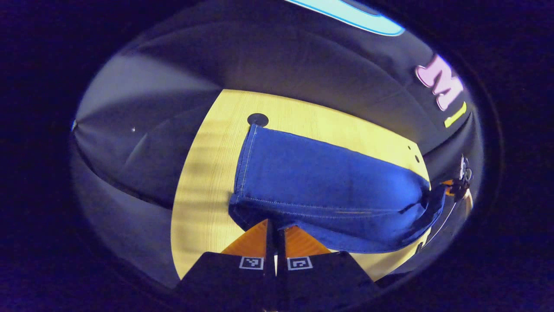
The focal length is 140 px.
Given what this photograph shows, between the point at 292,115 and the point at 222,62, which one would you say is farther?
the point at 292,115

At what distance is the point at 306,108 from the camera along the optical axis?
0.398m

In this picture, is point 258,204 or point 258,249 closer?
point 258,249

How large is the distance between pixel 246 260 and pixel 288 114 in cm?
38.3

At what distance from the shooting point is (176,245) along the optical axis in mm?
182

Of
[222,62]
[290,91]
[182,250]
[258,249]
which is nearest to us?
[258,249]

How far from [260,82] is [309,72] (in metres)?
0.140

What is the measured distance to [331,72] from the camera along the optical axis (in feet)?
0.837

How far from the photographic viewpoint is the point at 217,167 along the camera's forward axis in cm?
27.4

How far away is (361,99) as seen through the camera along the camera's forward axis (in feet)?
1.087

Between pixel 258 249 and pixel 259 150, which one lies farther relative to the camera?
pixel 259 150

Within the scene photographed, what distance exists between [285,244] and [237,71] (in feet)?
1.343

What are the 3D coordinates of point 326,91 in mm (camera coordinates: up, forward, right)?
(229, 341, 140)

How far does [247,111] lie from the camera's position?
1.168 ft

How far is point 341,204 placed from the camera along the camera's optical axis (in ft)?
0.869

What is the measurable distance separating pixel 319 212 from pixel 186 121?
45.2 cm

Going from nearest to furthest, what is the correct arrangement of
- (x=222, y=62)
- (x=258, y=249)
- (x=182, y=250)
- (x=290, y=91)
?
(x=258, y=249) < (x=182, y=250) < (x=222, y=62) < (x=290, y=91)

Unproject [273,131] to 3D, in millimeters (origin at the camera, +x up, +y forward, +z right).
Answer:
(82, 339, -11)

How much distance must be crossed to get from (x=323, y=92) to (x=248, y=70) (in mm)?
222

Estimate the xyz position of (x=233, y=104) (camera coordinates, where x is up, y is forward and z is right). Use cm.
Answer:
(18.7, 36.1, -12.9)

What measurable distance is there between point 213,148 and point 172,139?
6.34 inches

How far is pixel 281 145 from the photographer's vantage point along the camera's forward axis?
320 mm

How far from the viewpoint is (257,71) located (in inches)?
11.32
